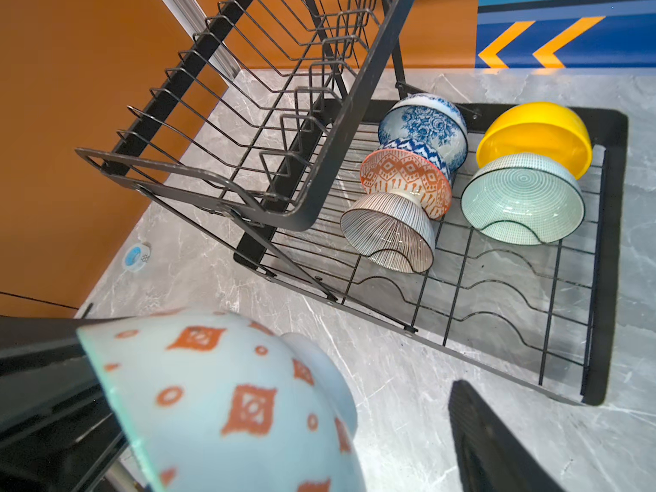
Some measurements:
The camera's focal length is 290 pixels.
Prompt: Splitting the image down the middle and listing items per half, on which half's list, right or left, does the rack near (514,309) appear?
Response: right

Prompt: One statement says the yellow bowl near (543,128) is right of the image centre; another says it is left. Which should be accepted, the first or the second?
Response: the first

